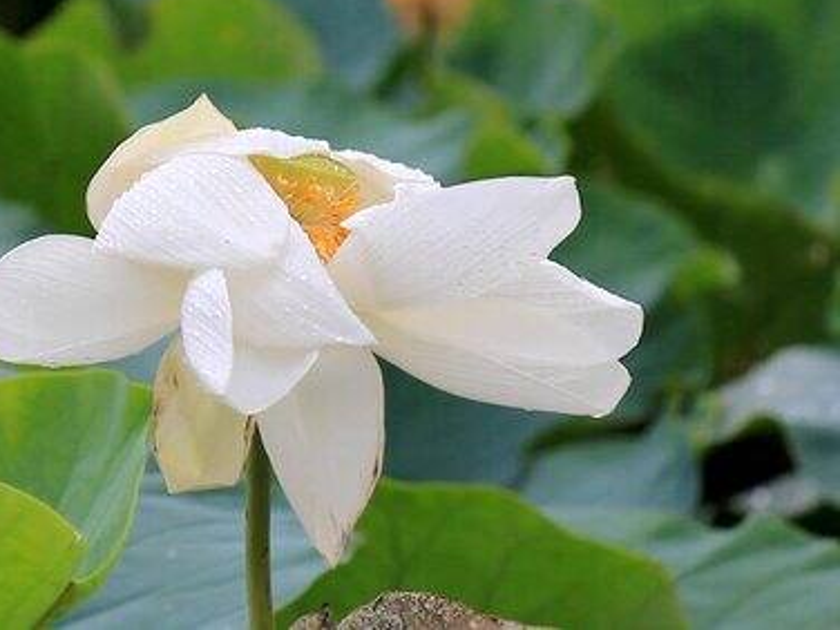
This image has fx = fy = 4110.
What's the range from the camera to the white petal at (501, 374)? around 118.7 cm
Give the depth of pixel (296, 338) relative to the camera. around 114.6 cm
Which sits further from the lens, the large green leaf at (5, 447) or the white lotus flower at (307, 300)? the large green leaf
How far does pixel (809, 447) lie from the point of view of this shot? around 195.2 cm
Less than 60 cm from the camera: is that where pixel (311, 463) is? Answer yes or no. no
